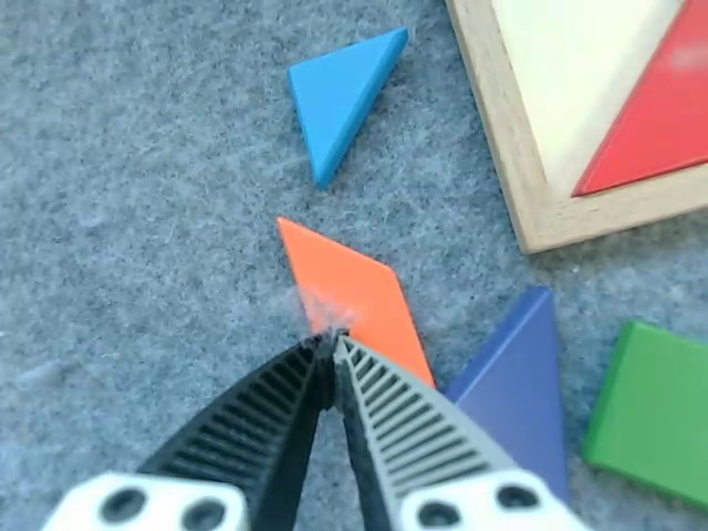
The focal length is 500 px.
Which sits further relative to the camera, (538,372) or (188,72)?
(188,72)

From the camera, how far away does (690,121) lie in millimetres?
118

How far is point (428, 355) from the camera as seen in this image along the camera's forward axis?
5.21 inches

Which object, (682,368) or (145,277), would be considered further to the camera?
(145,277)

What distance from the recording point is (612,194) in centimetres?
12.0

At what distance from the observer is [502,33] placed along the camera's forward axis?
135 mm

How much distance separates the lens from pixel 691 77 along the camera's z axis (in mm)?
119

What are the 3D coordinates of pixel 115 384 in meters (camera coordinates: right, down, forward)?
(-0.069, 0.035, 0.146)

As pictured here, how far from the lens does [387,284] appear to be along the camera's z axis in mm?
127

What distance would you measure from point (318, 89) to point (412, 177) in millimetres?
35

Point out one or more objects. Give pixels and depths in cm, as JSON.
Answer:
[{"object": "dark blue triangle", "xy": [514, 386], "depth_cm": 11.7}, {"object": "green square", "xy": [653, 410], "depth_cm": 11.4}, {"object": "orange parallelogram", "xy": [354, 298], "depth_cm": 12.7}, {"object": "light blue triangle", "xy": [337, 94], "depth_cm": 13.4}]

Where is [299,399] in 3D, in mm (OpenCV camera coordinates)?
(-11, 27, 100)

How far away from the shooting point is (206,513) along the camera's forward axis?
72 mm

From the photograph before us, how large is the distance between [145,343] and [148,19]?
0.099m

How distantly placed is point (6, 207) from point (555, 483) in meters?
0.174

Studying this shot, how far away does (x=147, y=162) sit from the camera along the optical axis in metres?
0.150
